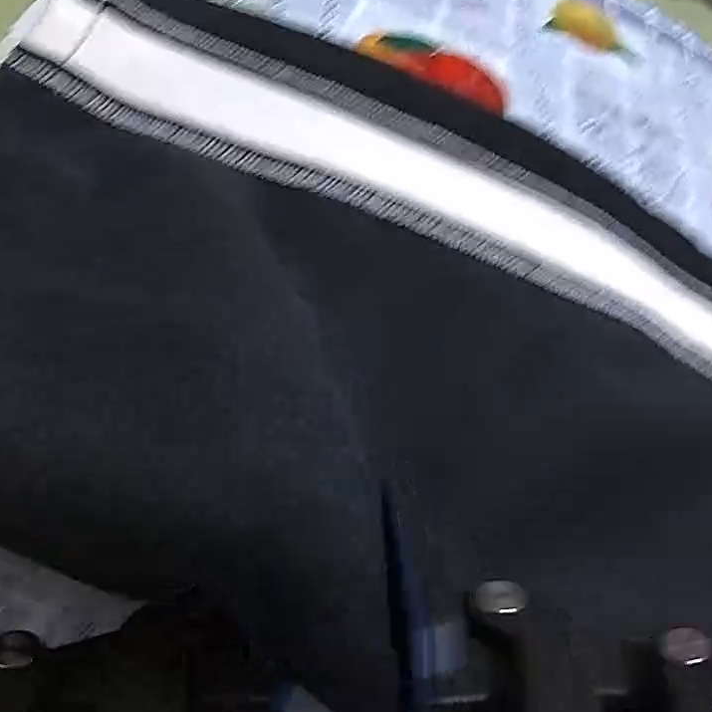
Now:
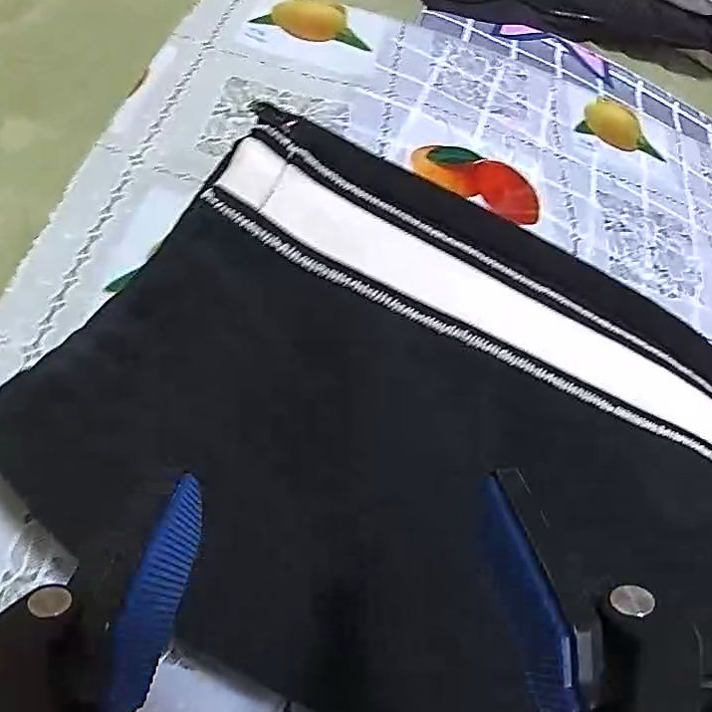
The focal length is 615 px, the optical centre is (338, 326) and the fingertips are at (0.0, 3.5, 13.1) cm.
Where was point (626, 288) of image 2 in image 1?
[604, 179]
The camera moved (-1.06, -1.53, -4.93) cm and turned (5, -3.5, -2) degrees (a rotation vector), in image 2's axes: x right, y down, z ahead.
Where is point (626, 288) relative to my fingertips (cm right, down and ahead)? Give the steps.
Match in image 1: (604, 179)
Lens distortion: too large to triangulate
Depth by eye ~ 29.2 cm
Right of the camera ~ 14.9 cm
Down from the camera ~ -2.0 cm
From the fingertips = (right, down, depth) - fingertips = (14.9, -2.0, 29.2) - (0.0, 3.5, 13.1) = (14.9, -5.5, 16.1) cm
Is that point where the fingertips would close? no
